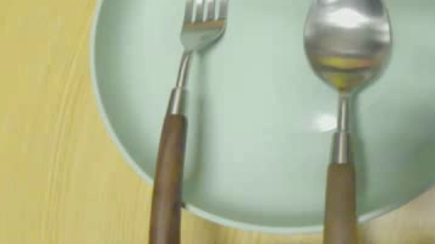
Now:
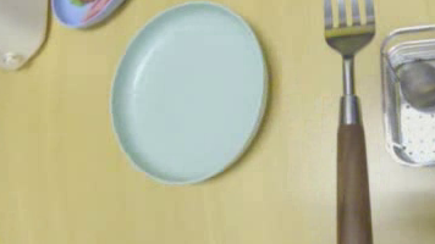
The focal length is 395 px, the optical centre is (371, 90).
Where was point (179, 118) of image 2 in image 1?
[239, 63]
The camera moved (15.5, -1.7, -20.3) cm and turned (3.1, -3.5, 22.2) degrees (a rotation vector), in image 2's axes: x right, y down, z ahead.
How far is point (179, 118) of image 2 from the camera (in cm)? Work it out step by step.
In image 1: (239, 63)
Lens distortion: too large to triangulate
Depth by eye ≈ 38.4 cm
